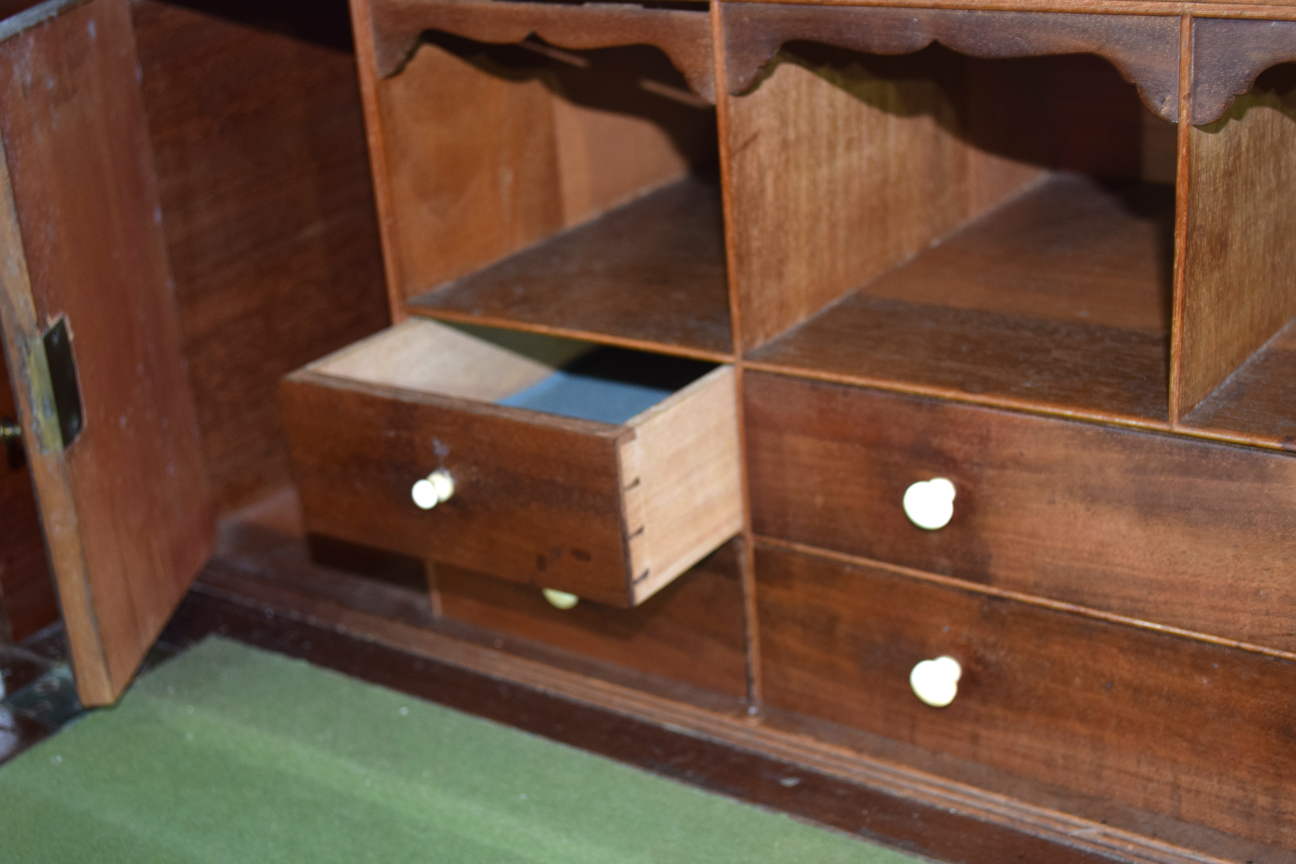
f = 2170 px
Of the drawer front located at (491, 468) and the vertical wooden divider located at (1182, 222), which sits deeper in the scene?
drawer front
The lighter wood drawer box located at (515, 461) and the drawer front located at (491, 468): distance (mm)? Just the number.
13
